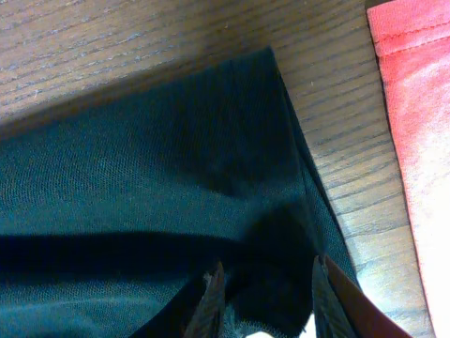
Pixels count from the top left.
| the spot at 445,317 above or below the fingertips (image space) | Below. |
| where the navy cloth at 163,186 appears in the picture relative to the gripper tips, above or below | Above. |
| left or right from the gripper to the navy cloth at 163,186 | Left. |
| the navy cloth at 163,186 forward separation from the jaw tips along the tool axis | 1.4 in. |
